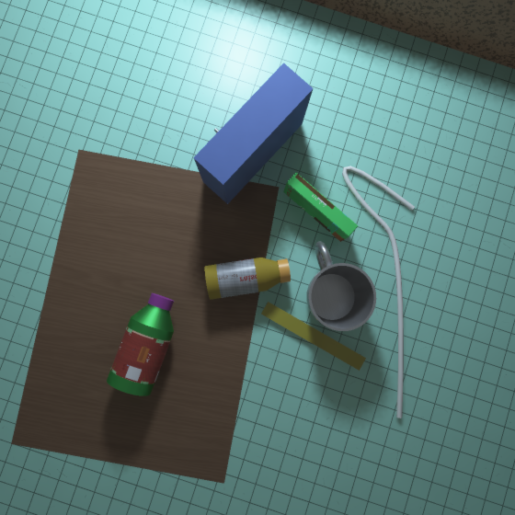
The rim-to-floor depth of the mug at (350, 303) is 2.7 inches.
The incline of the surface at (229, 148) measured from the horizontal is 0 deg.
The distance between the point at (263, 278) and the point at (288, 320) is 2.9 inches.
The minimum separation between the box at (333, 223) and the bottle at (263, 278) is 2.7 inches.
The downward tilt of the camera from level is 85 deg.
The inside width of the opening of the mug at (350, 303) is 2.9 inches.
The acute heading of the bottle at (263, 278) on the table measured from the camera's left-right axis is 9 deg.
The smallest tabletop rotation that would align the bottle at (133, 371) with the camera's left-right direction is 70 deg.
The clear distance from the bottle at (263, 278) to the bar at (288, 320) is 0.7 inches.
